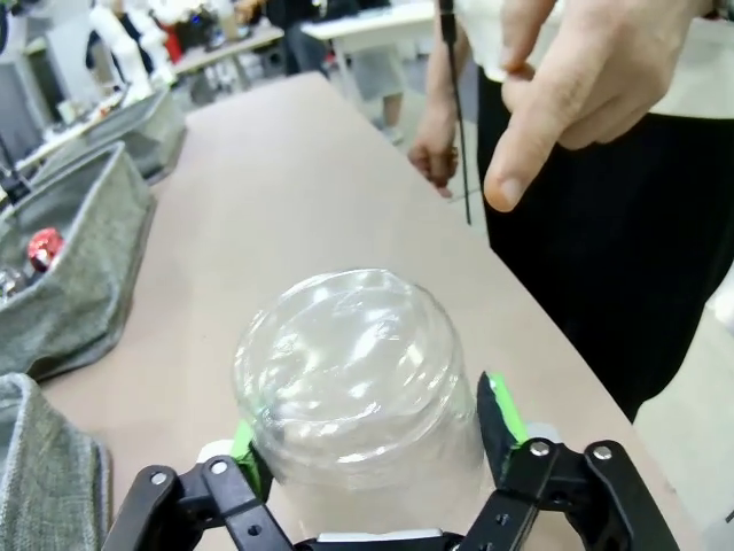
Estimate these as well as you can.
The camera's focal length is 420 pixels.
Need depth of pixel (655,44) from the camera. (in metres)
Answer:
0.124 m
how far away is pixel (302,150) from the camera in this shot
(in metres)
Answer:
0.482 m
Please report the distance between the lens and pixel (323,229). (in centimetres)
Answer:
34.2 cm
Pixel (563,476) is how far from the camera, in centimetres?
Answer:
8.8 cm
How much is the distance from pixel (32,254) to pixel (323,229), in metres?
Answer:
0.328 m
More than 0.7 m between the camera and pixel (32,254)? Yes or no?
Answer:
no
